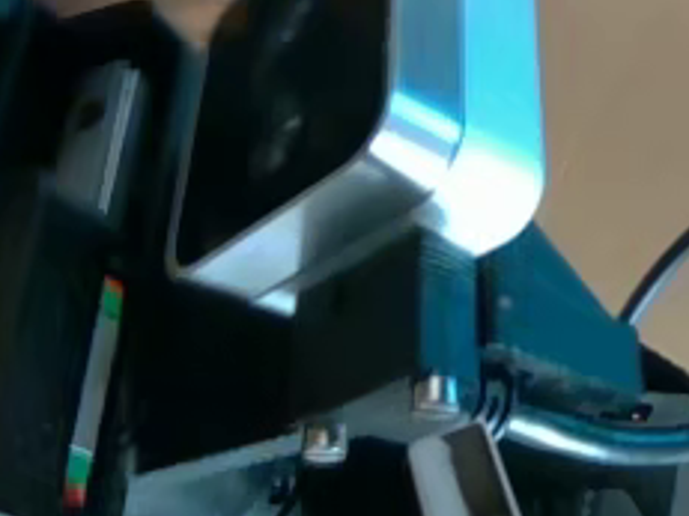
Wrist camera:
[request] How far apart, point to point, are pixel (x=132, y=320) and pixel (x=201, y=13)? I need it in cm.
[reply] About 48.4 centimeters.
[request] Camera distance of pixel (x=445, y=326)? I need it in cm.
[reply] About 10.4 centimeters.
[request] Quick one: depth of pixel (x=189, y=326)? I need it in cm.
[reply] About 13.6 centimeters.
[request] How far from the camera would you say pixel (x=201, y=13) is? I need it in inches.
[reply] About 23.7 inches.
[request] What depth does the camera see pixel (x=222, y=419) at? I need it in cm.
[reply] About 12.9 centimeters.
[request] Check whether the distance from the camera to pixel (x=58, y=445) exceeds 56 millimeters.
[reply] Yes.
